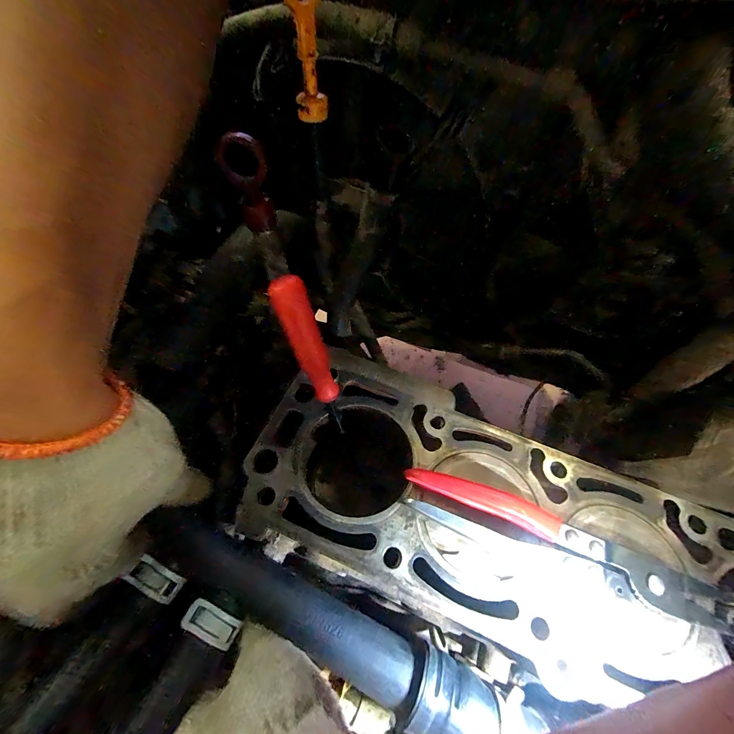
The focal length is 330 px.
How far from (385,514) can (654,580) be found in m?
0.169

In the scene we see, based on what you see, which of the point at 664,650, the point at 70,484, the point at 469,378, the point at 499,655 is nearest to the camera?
the point at 70,484

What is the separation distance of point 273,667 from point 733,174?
54.7 centimetres

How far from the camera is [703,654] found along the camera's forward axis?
18.9cm

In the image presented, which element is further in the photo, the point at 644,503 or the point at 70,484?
the point at 644,503

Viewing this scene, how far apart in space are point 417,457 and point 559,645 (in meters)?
0.132

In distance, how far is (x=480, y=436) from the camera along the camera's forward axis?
0.255 metres

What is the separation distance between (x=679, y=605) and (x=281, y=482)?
0.856ft

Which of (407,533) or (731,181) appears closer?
(407,533)

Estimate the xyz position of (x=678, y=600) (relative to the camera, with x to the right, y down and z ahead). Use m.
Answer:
(0.190, 0.143, 0.201)

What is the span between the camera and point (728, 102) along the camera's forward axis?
30.9 centimetres

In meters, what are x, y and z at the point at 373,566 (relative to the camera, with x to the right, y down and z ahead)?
(0.004, 0.126, 0.208)

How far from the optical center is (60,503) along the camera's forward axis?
0.140m

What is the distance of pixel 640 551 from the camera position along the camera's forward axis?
0.216 m

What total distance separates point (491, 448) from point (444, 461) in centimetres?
3.9

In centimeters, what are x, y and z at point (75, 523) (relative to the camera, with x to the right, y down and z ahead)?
(-12.8, 6.9, 14.4)

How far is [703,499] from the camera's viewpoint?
0.274 meters

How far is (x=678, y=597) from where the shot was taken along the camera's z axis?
0.662 ft

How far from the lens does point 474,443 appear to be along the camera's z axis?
0.828 ft

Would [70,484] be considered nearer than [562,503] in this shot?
Yes

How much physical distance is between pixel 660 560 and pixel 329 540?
217 millimetres

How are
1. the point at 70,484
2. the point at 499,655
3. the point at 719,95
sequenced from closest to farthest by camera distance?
the point at 70,484 < the point at 499,655 < the point at 719,95

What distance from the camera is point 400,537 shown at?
0.713 ft
